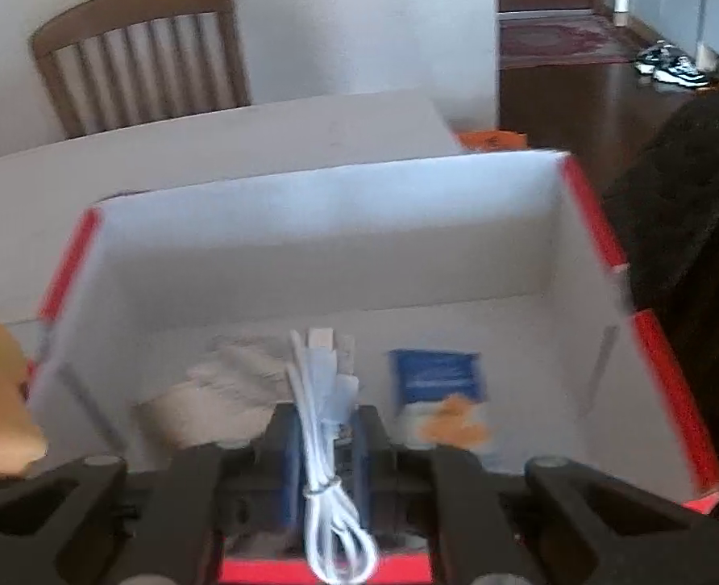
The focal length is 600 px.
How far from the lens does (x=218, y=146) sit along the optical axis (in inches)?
22.33

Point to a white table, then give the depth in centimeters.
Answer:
(221, 154), 55.6 centimeters

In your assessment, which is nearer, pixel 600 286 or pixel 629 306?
pixel 629 306

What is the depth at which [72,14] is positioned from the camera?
3.358ft

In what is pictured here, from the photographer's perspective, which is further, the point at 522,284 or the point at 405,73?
the point at 405,73

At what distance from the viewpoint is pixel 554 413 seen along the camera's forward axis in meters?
0.315

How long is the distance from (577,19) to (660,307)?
8.723ft

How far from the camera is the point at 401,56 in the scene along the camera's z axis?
1.252 m

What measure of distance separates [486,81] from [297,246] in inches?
44.30

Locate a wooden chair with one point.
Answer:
[144,49]

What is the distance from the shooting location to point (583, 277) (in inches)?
11.48

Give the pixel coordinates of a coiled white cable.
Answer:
(330, 453)

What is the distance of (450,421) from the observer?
0.872ft

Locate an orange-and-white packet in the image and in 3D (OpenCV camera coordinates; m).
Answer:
(450, 421), at (0.042, 0.059, 0.266)

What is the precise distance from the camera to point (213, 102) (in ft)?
4.014

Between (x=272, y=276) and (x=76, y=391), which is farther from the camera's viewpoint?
(x=272, y=276)

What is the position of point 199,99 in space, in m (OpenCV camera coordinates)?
(-0.346, -0.419, 1.222)

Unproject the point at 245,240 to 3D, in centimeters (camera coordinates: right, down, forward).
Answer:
(-6.7, -3.0, 34.5)

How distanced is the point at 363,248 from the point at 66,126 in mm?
1110

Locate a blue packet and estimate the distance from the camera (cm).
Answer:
[434,377], 29.2 cm

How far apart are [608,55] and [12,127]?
2.383m

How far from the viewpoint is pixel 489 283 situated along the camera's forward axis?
373 mm
